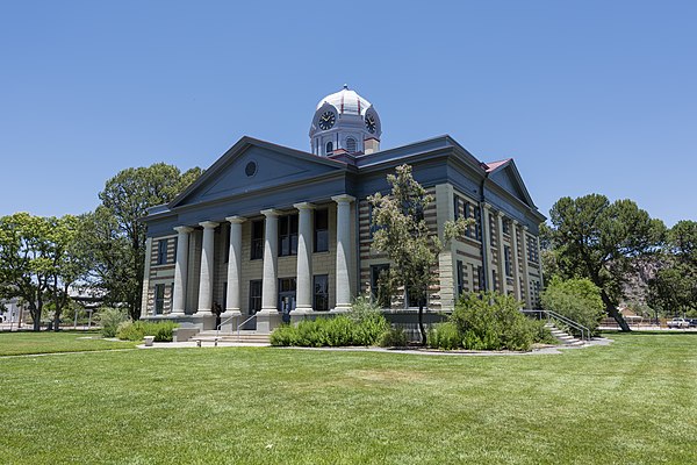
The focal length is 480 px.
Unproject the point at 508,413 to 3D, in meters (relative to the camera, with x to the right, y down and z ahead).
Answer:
(2.42, 2.73, 7.33)

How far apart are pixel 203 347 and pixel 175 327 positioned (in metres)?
7.52

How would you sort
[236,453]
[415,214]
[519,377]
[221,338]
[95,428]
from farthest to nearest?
[221,338] → [415,214] → [519,377] → [95,428] → [236,453]

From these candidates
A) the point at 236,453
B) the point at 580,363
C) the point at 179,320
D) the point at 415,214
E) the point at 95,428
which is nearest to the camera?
the point at 236,453

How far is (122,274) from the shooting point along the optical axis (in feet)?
153

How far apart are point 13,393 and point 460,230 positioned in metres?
15.9

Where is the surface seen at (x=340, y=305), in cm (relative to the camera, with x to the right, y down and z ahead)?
(-39, 370, 2473)

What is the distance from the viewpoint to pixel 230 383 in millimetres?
10203

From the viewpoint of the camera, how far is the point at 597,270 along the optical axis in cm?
4525

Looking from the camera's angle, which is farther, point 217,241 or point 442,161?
point 217,241

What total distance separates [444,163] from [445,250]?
14.3 ft

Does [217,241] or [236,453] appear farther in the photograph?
[217,241]

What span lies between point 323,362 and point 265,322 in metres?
13.6

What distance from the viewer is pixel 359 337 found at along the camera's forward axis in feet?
69.1

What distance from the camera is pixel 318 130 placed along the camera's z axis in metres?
43.3

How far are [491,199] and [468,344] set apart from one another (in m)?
13.5

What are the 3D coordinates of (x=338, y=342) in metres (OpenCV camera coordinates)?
(-0.43, 4.79, 21.14)

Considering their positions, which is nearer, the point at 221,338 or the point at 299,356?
the point at 299,356

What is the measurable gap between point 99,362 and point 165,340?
14260 millimetres

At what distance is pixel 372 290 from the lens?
83.4ft

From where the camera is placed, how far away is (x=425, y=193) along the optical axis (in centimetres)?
2388

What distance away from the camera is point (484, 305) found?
747 inches

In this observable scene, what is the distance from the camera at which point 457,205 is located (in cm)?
2512
